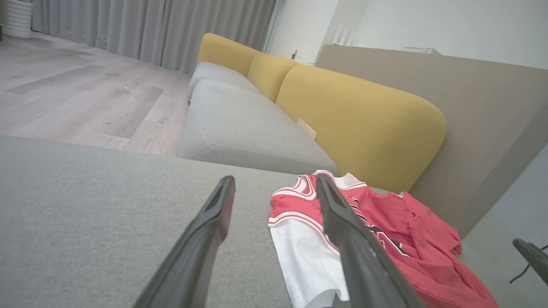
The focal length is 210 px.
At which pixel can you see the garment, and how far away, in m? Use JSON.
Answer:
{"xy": [402, 227], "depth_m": 0.375}

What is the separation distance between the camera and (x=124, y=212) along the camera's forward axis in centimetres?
24.7

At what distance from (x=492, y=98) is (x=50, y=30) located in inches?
176.17

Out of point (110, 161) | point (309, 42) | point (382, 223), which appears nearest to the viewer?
point (110, 161)

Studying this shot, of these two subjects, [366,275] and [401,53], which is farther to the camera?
[401,53]

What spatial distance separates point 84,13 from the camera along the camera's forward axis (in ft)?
8.564

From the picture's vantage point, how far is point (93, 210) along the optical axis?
237 mm

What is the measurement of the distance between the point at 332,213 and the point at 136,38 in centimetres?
390.2

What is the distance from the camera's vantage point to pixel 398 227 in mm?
378

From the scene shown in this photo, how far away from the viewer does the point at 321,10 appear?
6.228 feet

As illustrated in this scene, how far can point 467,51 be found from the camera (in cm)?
101.9

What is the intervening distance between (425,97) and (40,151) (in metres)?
1.235

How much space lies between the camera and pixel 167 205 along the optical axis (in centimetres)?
28.0

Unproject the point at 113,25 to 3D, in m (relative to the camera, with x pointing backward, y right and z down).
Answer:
(-2.756, -2.204, -1.893)

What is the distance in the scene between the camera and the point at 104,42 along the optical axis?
2836 mm

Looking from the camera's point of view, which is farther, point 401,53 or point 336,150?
point 401,53

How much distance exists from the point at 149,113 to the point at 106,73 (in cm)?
100.6

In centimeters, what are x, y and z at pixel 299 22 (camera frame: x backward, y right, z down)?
(-230.0, 29.0, -157.7)
